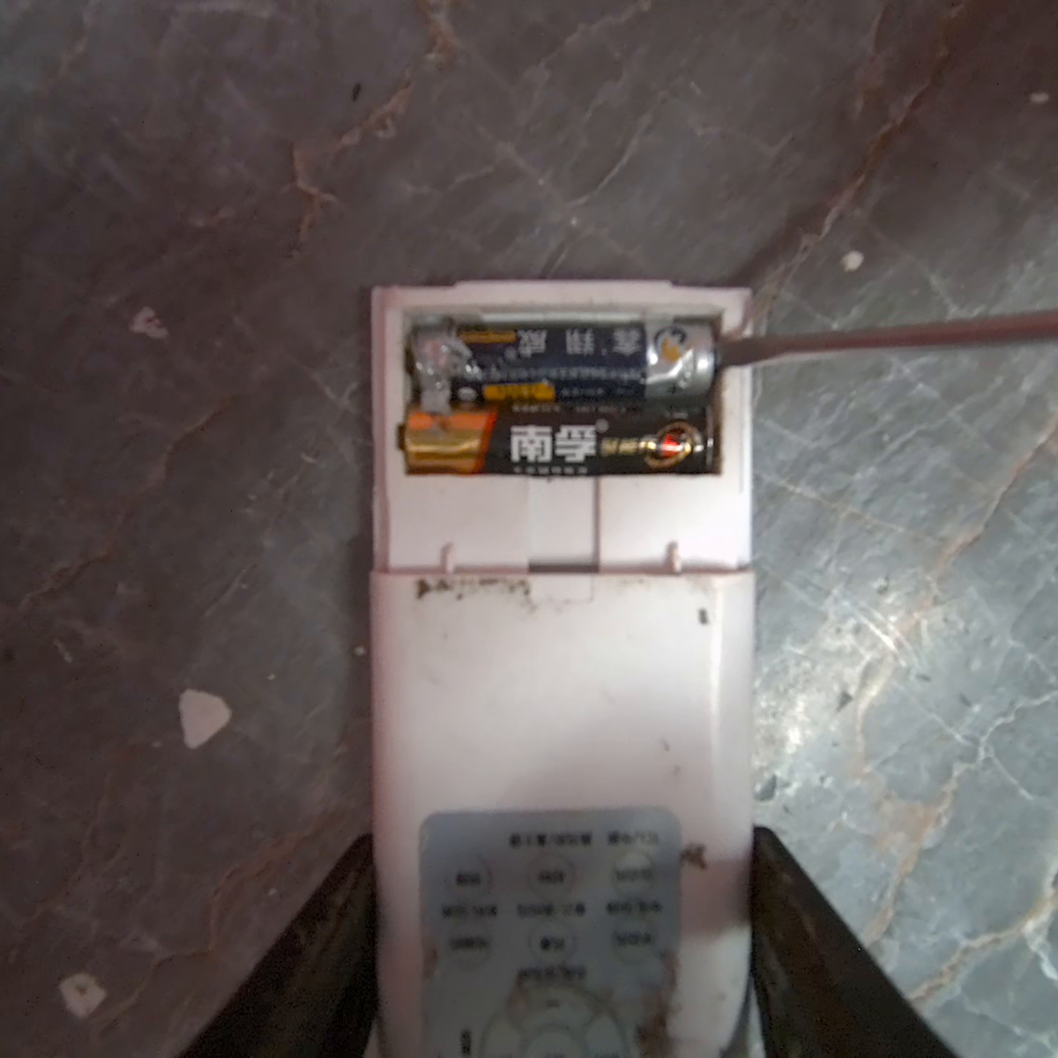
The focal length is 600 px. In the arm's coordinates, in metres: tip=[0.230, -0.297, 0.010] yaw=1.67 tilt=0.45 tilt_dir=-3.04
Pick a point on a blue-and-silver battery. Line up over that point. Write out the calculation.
Blue-and-silver battery: at (478, 365)
Going straight down, the gripper lands at: (558, 869)
Error right in the image: about -0.011 m
Error up in the image: about 0.071 m
Image right, in the arm's axes = (cos(yaw), sin(yaw)) = (cos(1.67), sin(1.67)) = (-0.099, 0.995)
Image up, in the arm's axes = (-sin(yaw), cos(yaw)) = (-0.995, -0.099)
Move = error right * image right + error up * image up = -0.011 * (-0.099, 0.995) + 0.071 * (-0.995, -0.099) = (-0.070, -0.018) m
New position = tip + move = (0.230, -0.297) + (-0.070, -0.018) = (0.160, -0.315) m
Distance to move = sqrt((-0.070)^2 + (-0.018)^2) = 0.072 m
Lined up before moving (within 0.02 m)? 0.072 >= 0.02, so no
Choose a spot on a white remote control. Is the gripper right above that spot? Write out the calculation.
White remote control: at (561, 597)
Going straight down, the gripper lands at: (558, 869)
Error right in the image: about 0.001 m
Error up in the image: about 0.042 m
Image right, in the arm's axes = (cos(yaw), sin(yaw)) = (cos(1.67), sin(1.67)) = (-0.099, 0.995)
Image up, in the arm's axes = (-sin(yaw), cos(yaw)) = (-0.995, -0.099)
Move = error right * image right + error up * image up = 0.001 * (-0.099, 0.995) + 0.042 * (-0.995, -0.099) = (-0.042, -0.003) m
New position = tip + move = (0.230, -0.297) + (-0.042, -0.003) = (0.188, -0.300) m
Distance to move = sqrt((-0.042)^2 + (-0.003)^2) = 0.042 m
Lined up (within 0.02 m)? 0.042 >= 0.02, so no
